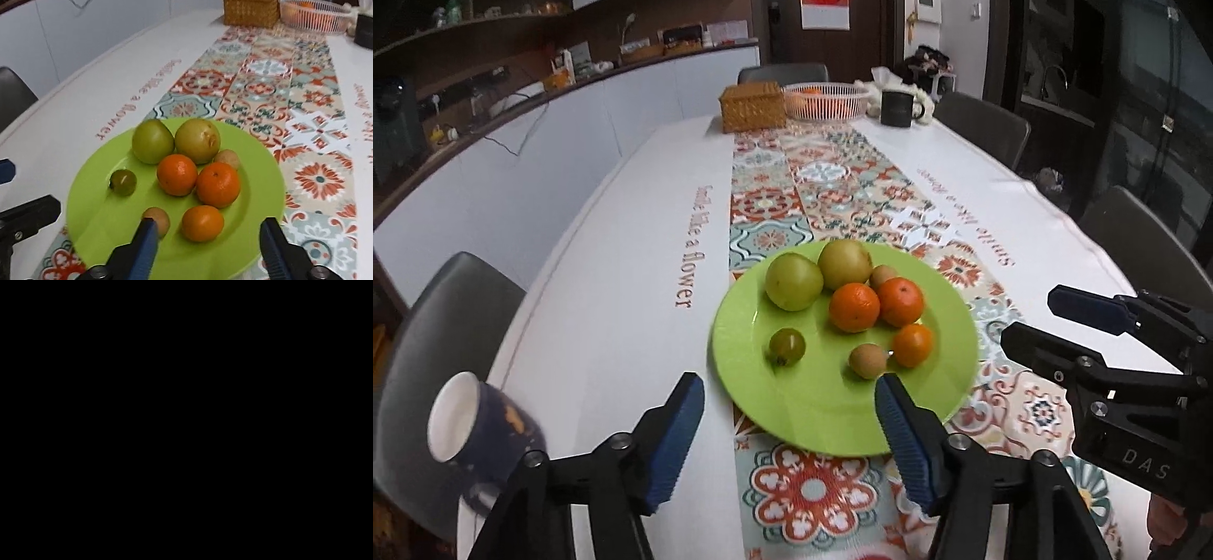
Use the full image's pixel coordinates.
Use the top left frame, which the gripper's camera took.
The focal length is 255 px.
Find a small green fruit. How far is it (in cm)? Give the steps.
Location: (123, 181)
Edges: (121, 197), (125, 168)
Apparent size = √((125 − 121)² + (197 − 168)²) = 29 px
True size ≈ 2.8 cm
Depth = focal length × true size / apparent size = 255 × 2.8 / 29 = 24.6 cm
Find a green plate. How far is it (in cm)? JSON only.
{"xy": [238, 267], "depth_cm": 17.6}
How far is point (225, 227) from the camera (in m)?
0.22
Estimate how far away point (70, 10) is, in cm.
89.9
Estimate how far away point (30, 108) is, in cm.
42.2
